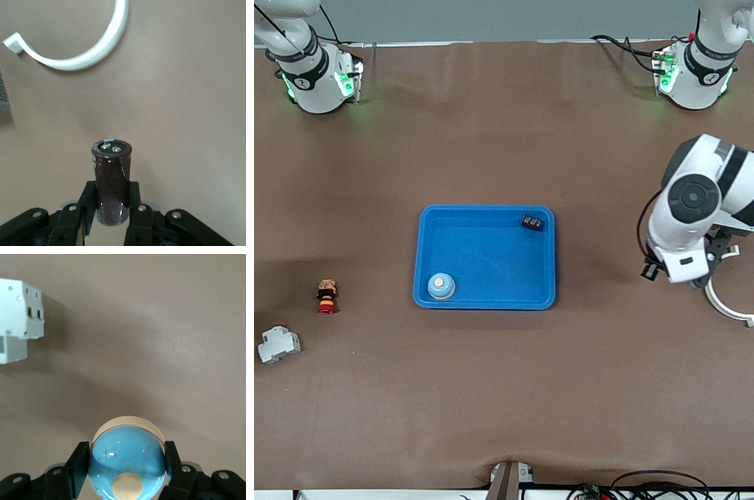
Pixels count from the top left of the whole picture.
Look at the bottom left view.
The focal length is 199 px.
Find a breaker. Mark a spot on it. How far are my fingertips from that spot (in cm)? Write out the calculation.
Where the fingertips would meet: at (126, 449), depth: about 16.4 cm
Breaker: at (8, 320), depth: about 15.8 cm
Ahead = object depth - fingertip depth = 15.8 - 16.4 = -0.6 cm
Right of the fingertips: about -9.4 cm
Down from the fingertips: about -10.5 cm
Total distance = sqrt(ahead^2 + right^2 + down^2) = sqrt((-0.6)^2 + (-9.4)^2 + (-10.5)^2) = 14.1 cm
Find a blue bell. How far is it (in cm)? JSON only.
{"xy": [127, 464], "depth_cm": 13.3}
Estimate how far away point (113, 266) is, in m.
0.185
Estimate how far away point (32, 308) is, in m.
0.169
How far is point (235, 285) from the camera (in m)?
0.195
